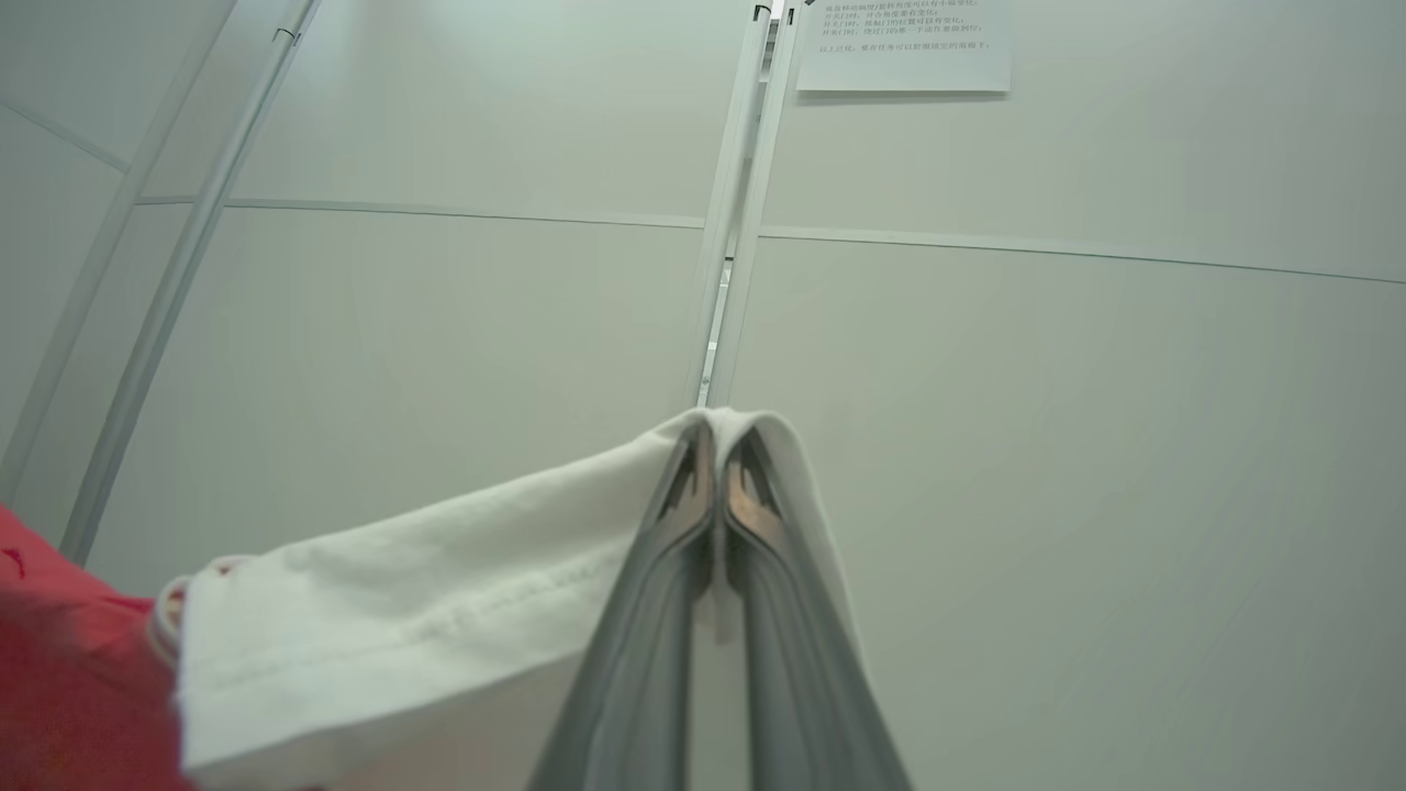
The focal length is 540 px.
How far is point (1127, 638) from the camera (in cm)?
57.3
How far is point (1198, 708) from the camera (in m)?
0.545
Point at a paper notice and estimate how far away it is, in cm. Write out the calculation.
Pixel: (915, 45)
Endpoints: (806, 45), (1008, 45)
Size in pixels = 1008 - 806 = 202 px
Actual size ~ 30.3 cm
Depth = focal length * actual size / size in pixels = 540 * 30.3 / 202 = 81.0 cm
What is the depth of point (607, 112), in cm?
85.6
